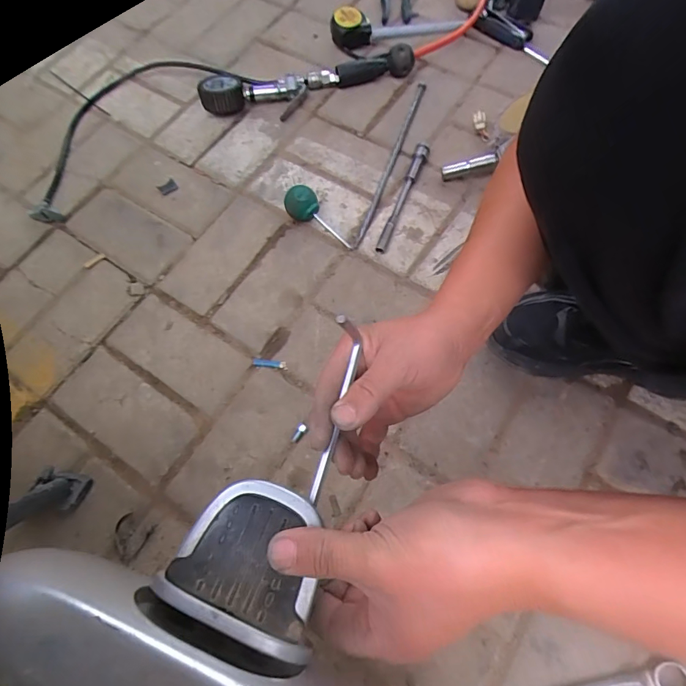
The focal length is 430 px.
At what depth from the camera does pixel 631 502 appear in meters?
0.195

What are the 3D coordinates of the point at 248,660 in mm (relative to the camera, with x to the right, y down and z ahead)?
(-44, 149, 200)

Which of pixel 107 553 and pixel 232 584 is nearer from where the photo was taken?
pixel 232 584

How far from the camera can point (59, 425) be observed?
0.532 meters

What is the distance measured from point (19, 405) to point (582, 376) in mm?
707

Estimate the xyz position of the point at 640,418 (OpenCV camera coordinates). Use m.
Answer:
(0.349, 0.089, 0.500)

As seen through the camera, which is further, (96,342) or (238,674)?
(96,342)

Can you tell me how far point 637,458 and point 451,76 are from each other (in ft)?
2.144

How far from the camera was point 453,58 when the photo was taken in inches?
28.54

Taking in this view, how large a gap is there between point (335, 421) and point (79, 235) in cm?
58.5

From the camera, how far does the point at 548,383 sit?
52.1 cm

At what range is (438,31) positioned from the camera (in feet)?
2.368

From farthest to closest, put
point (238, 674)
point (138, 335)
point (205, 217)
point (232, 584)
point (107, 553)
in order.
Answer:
point (205, 217) → point (138, 335) → point (107, 553) → point (232, 584) → point (238, 674)

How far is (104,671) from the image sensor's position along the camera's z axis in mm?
187

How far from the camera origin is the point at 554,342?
1.590 feet

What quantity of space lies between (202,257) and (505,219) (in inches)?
17.14

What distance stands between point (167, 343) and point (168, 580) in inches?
15.52

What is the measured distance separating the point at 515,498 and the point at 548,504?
1.4 cm

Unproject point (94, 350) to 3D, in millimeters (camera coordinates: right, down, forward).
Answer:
(-334, 9, 571)

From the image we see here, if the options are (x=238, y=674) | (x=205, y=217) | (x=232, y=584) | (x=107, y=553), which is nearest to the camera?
(x=238, y=674)

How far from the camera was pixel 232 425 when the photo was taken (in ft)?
1.716

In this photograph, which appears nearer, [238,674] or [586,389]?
[238,674]

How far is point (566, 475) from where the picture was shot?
0.480m
